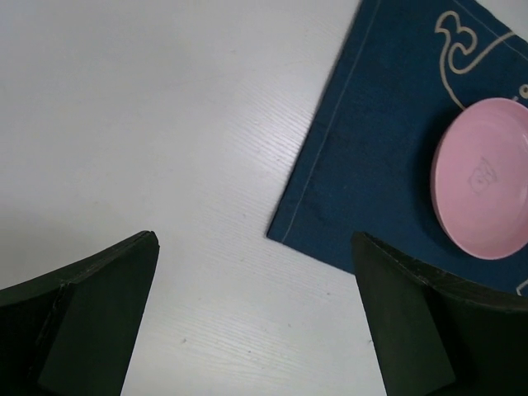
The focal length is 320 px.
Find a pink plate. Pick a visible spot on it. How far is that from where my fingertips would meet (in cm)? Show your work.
Where the fingertips would meet: at (253, 237), depth ≈ 14.9 cm
Pink plate: at (479, 173), depth ≈ 41.4 cm
Forward = object depth - fingertip depth = 41.4 - 14.9 = 26.5 cm
Right of the fingertips ≈ 28.2 cm
Down from the fingertips ≈ -5.4 cm
Distance = √(forward² + right² + down²) = √(26.5² + 28.2² + (-5.4)²) = 39.1 cm
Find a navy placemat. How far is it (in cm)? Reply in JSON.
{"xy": [418, 59], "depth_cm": 37.9}
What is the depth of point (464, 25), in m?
0.394
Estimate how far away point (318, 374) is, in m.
0.373
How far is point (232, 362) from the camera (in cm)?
34.0
